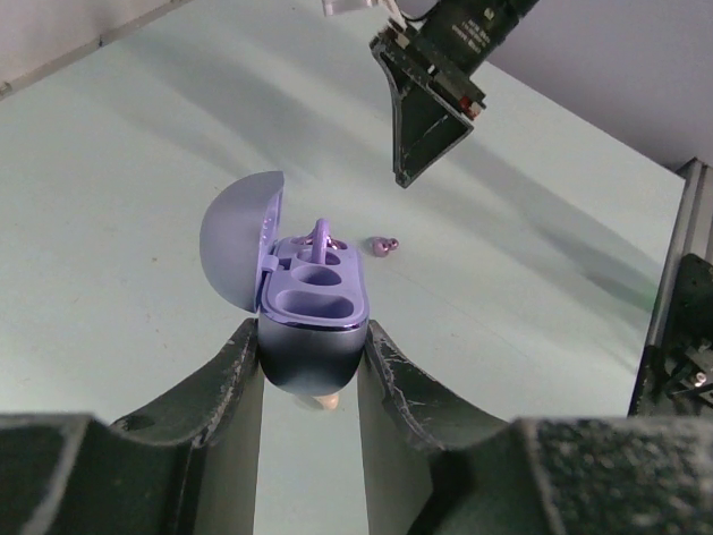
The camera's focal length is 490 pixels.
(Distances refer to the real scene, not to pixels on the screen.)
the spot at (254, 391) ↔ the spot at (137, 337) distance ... 13.7 in.
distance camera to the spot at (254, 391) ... 3.6 in.
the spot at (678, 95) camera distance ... 28.5 in.
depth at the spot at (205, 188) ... 19.4 in.
